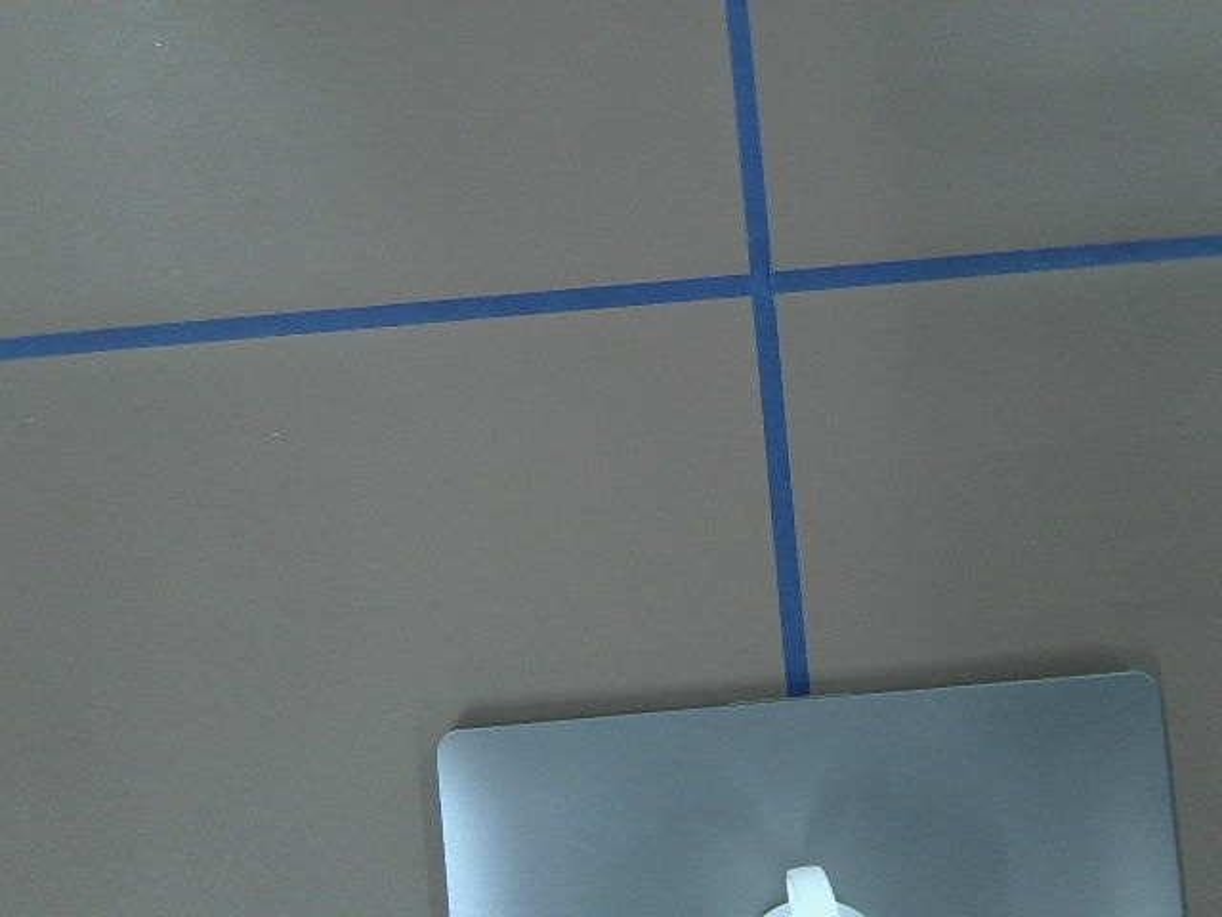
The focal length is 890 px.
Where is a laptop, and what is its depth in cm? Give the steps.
Position in the image: (982, 801)
Endpoints: (446, 846), (1169, 793)
Size in the image = sqrt((1169 - 446)^2 + (846 - 793)^2) = 725 px
Real size: about 30.3 cm
Depth = focal length * real size / size in the image = 890 * 30.3 / 725 = 37.2 cm
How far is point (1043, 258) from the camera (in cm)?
39.1
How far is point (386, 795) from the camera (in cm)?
38.7
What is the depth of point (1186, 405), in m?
0.39
